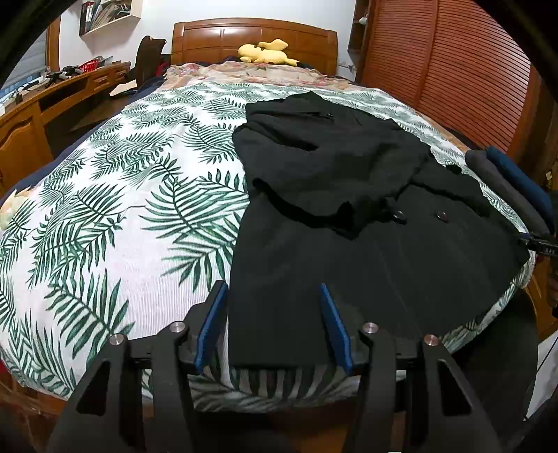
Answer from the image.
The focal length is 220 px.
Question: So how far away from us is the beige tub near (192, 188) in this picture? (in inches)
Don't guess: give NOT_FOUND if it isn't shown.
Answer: NOT_FOUND

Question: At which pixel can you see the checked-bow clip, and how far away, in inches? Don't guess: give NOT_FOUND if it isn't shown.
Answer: NOT_FOUND

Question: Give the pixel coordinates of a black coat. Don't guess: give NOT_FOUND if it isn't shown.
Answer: (348, 244)

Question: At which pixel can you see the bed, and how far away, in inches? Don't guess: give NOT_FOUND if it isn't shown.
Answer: (122, 209), 7.2 inches

